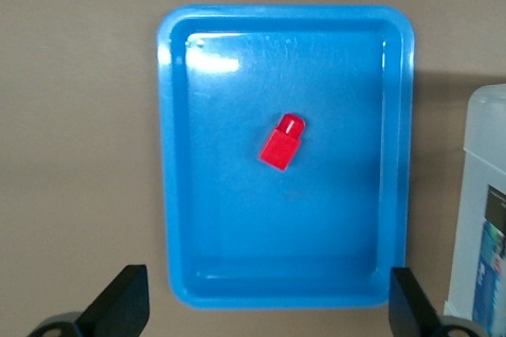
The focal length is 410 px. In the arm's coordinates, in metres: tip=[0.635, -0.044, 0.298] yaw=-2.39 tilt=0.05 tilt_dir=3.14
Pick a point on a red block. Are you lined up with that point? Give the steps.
Red block: pixel (283, 141)
Where the gripper would land: (276, 163)
Error right in the picture ~ 0.008 m
Error up in the picture ~ 0.024 m
Picture right, in the arm's axes = (cos(yaw), sin(yaw)) = (cos(-2.39), sin(-2.39)) = (-0.731, -0.683)
Picture up, in the arm's axes = (-sin(yaw), cos(yaw)) = (0.683, -0.731)
Move = error right * picture right + error up * picture up = 0.008 * (-0.731, -0.683) + 0.024 * (0.683, -0.731) = (0.011, -0.023) m
Target = tip + move = (0.635, -0.044) + (0.011, -0.023) = (0.646, -0.067) m
Distance to move = sqrt(0.011**2 + (-0.023)**2) = 0.025 m
Lined up (within 0.02 m)? 0.025 >= 0.02, so no
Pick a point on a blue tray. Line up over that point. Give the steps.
Blue tray: pixel (177, 196)
Where the gripper would land: (276, 163)
Error right in the picture ~ -0.109 m
Error up in the picture ~ -0.036 m
Picture right, in the arm's axes = (cos(yaw), sin(yaw)) = (cos(-2.39), sin(-2.39)) = (-0.731, -0.683)
Picture up, in the arm's axes = (-sin(yaw), cos(yaw)) = (0.683, -0.731)
Move = error right * picture right + error up * picture up = -0.109 * (-0.731, -0.683) + (-0.036) * (0.683, -0.731) = (0.055, 0.101) m
Target = tip + move = (0.635, -0.044) + (0.055, 0.101) = (0.690, 0.057) m
Distance to move = sqrt(0.055**2 + 0.101**2) = 0.115 m
Lined up before the move (within 0.02 m)? 0.115 >= 0.02, so no
